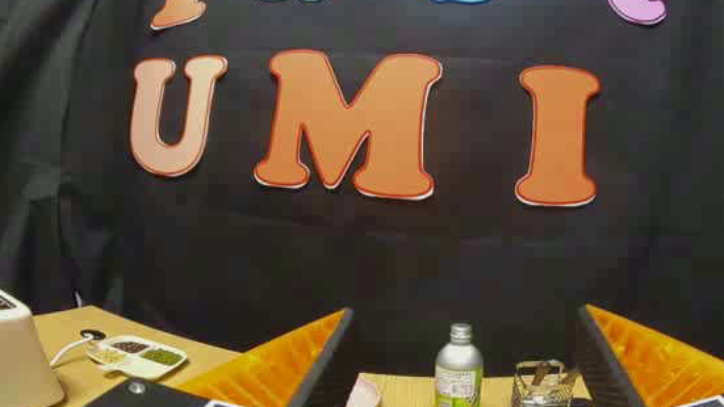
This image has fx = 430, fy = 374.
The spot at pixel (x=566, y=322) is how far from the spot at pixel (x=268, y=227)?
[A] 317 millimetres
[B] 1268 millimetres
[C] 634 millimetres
[C] 634 millimetres
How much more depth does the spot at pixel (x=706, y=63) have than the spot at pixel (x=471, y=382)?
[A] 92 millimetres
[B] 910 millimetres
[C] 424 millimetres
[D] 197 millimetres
[D] 197 millimetres
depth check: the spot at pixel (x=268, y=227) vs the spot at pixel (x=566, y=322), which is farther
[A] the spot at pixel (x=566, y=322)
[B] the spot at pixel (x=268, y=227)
[B] the spot at pixel (x=268, y=227)
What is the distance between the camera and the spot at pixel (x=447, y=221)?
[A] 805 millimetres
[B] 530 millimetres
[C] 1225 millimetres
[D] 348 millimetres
[A] 805 millimetres
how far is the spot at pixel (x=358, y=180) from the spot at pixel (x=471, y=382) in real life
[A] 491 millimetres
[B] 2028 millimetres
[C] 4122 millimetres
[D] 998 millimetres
[A] 491 millimetres
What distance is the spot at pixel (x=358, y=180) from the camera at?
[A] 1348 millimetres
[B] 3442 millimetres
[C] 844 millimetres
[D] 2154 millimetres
[C] 844 millimetres
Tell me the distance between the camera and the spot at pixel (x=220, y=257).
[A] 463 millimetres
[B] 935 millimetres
[B] 935 millimetres
